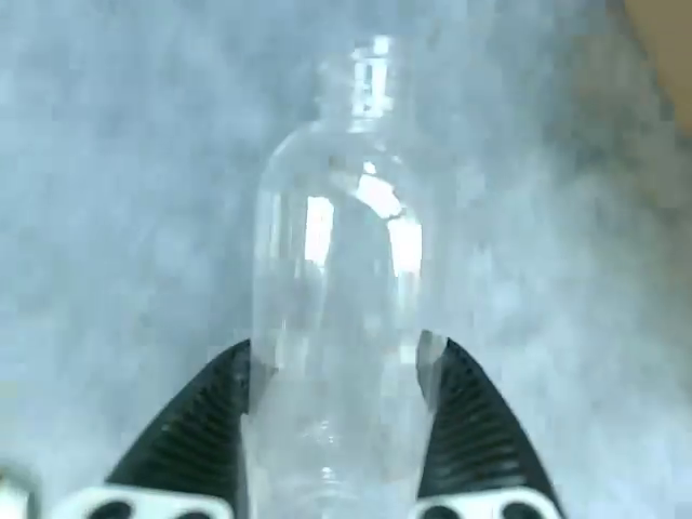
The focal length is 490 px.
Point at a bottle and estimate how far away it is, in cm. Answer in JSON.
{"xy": [344, 367], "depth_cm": 12.4}
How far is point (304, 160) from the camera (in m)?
0.12
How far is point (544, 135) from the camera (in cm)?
11.3
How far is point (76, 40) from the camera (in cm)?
10.8
